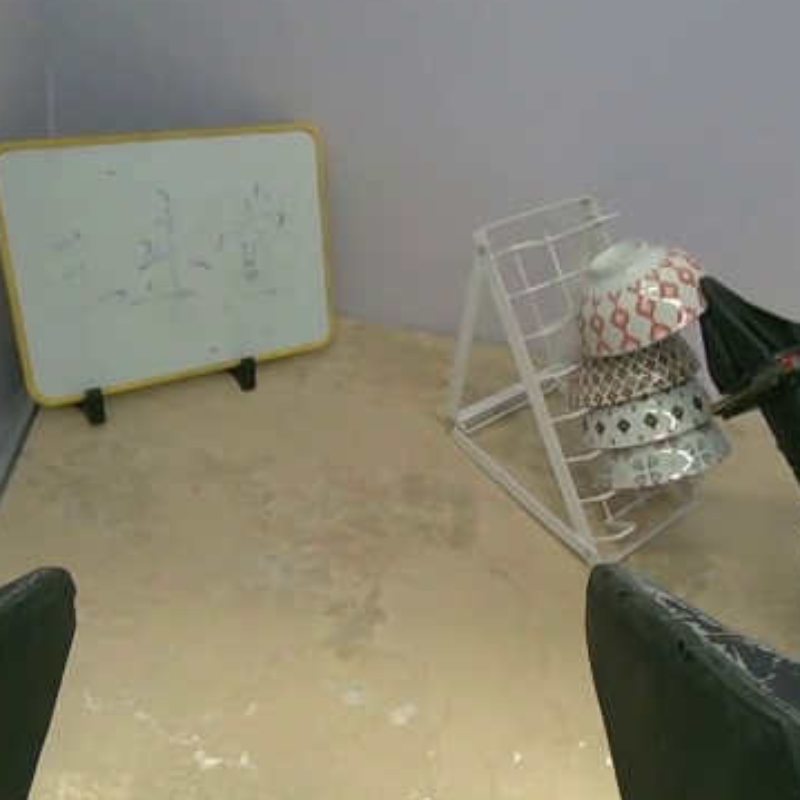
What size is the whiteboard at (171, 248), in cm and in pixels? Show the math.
Actual span: about 29.3 cm
Opposite edges: (8, 279), (323, 221)
Span in pixels = sqrt((323 - 8)^2 + (279 - 221)^2) = 320 px
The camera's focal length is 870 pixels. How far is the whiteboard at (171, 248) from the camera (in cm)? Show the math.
Distance from the camera = focal length * actual span / span in pixels = 870 * 29.3 / 320 = 79.7 cm
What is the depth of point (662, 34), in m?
0.736
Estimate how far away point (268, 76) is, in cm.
76.8
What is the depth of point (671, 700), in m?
0.108
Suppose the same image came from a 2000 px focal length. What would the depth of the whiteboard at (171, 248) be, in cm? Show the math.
Distance from the camera = focal length * actual span / span in pixels = 2000 * 29.3 / 320 = 183.1 cm
